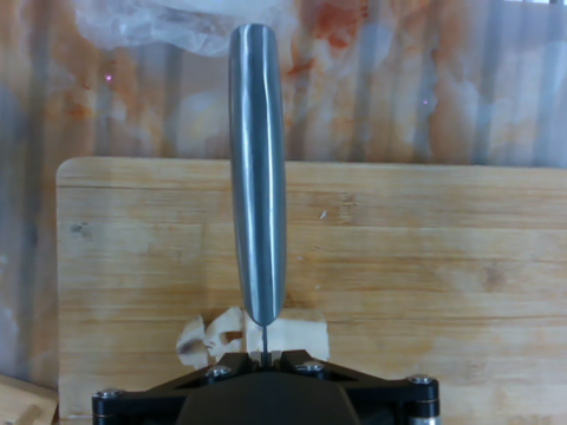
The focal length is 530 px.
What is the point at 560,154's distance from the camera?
1.171ft

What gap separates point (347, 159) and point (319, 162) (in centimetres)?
1.8

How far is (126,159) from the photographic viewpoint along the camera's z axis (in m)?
0.32

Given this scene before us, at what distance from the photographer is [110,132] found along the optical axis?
0.33 m

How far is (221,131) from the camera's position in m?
0.34

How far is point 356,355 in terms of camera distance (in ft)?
1.10

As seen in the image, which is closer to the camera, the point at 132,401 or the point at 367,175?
the point at 132,401

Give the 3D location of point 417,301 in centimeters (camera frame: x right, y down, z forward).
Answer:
(8.4, 5.6, 33.6)

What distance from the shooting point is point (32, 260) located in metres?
0.33

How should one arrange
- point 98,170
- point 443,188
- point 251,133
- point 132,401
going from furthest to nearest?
point 443,188, point 98,170, point 251,133, point 132,401

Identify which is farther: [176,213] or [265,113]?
[176,213]

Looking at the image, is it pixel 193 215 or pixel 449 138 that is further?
pixel 449 138

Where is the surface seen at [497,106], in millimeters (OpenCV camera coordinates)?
(139, -68, 351)

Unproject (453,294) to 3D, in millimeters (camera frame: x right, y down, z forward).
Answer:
(106, 52, 338)

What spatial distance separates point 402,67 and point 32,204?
9.73 inches

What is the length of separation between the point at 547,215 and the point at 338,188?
0.13 m

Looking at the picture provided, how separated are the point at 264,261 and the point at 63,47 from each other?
0.766 feet

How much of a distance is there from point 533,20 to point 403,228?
0.16 meters

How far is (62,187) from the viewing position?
312mm

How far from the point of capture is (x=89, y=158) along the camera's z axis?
1.026 ft

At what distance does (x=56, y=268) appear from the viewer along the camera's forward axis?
33.1cm

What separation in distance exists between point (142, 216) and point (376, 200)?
0.468ft

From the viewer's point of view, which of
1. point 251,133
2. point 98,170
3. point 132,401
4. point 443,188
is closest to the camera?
point 132,401
